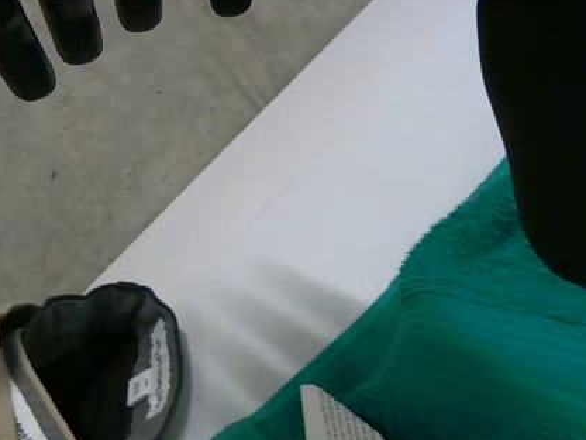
depth at the towel at x=526, y=418: 15.8 centimetres
depth at the surface at x=102, y=282: 49.8 centimetres
depth at the surface at x=83, y=113: 48.2 centimetres
depth at the surface at x=0, y=404: 23.7 centimetres
depth at the surface at x=111, y=206: 51.5 centimetres
